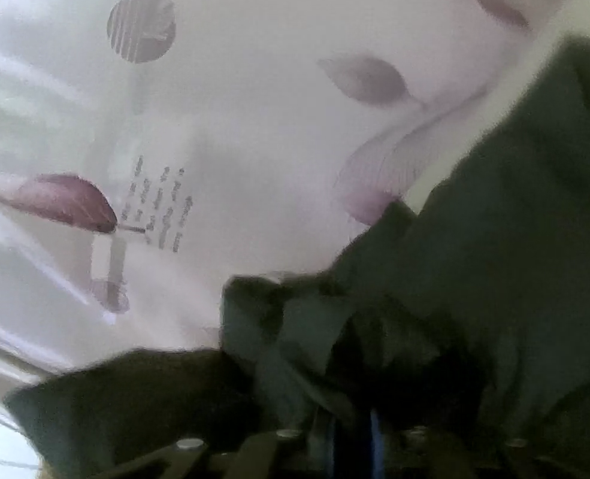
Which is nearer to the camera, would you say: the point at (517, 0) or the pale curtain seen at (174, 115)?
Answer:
The point at (517, 0).
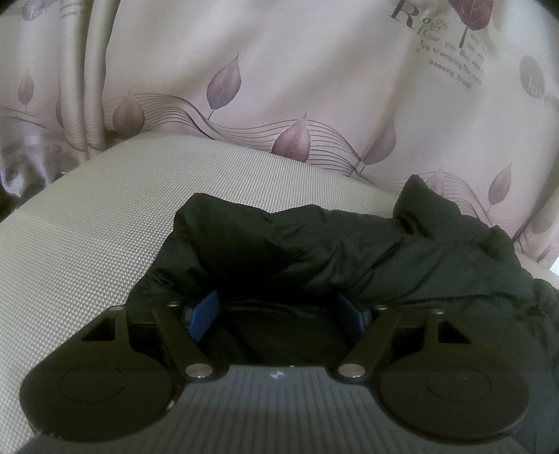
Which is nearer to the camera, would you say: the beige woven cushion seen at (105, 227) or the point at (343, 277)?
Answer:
The point at (343, 277).
